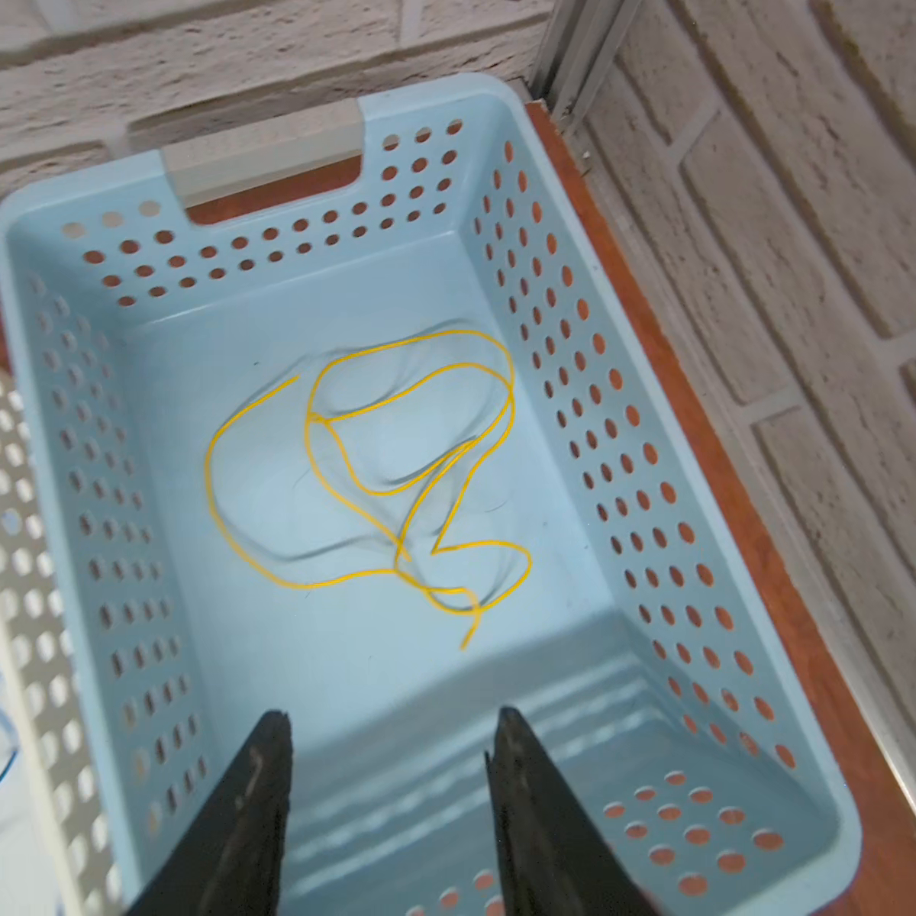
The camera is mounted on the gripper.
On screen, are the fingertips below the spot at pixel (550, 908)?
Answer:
No
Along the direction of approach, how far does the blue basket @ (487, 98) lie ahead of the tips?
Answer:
198 mm
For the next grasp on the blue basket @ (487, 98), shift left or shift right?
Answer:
Right
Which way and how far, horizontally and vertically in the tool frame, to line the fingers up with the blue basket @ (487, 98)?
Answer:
Right: 38 mm, up: 115 mm
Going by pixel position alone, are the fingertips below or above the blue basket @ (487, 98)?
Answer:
Below
